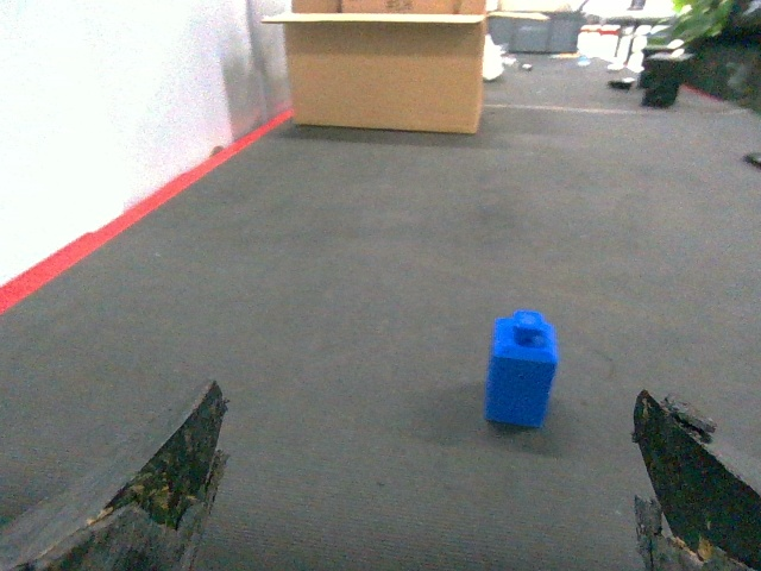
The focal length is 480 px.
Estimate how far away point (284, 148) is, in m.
1.066
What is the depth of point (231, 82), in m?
1.078
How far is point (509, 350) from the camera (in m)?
0.348
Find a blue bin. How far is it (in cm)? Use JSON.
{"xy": [524, 345], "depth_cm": 35.0}
